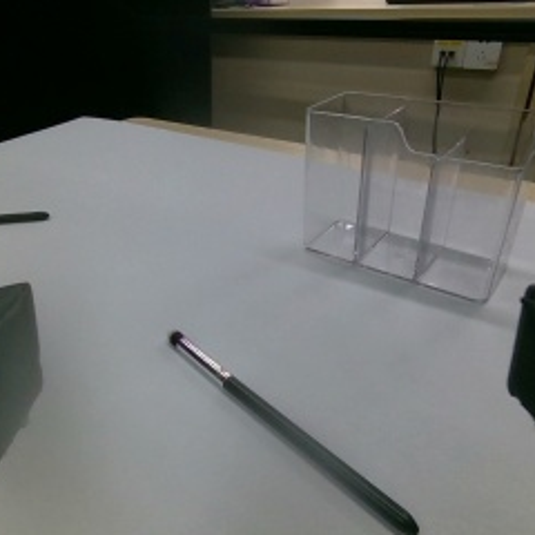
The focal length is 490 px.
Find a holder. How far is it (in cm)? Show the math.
Pixel: (417, 161)
Opposite edges: (305, 184), (522, 207)
Size in the image = sqrt((522 - 305)^2 + (207 - 184)^2) = 218 px
Real size: about 12.8 cm
Depth = focal length * real size / size in the image = 490 * 12.8 / 218 = 28.8 cm
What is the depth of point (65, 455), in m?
0.211
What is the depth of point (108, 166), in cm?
53.5
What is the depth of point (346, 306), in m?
0.294
